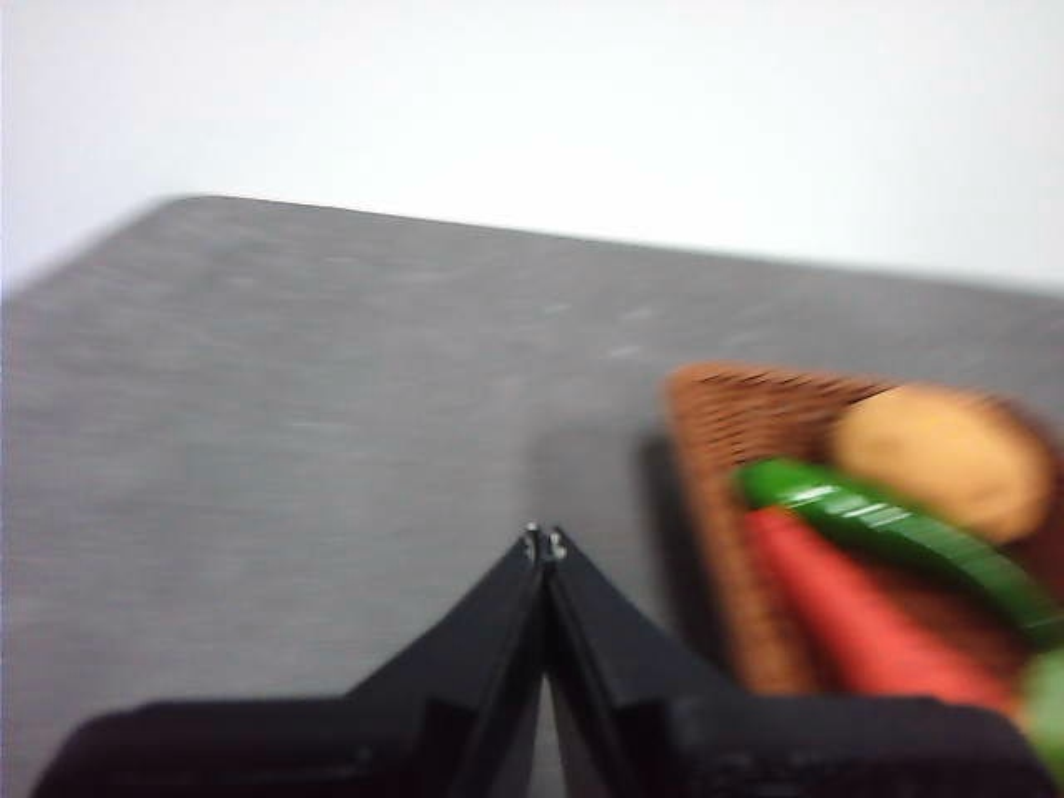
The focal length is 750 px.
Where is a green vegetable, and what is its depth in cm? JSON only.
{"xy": [848, 511], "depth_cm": 33.8}
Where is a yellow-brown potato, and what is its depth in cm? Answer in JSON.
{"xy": [948, 449], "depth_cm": 33.5}
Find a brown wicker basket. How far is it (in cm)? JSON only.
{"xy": [737, 411], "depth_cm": 39.0}
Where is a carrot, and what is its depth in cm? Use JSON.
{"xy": [885, 655], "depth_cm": 25.7}
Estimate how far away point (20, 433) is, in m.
0.366
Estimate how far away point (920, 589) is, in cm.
33.3
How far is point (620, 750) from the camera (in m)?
0.070
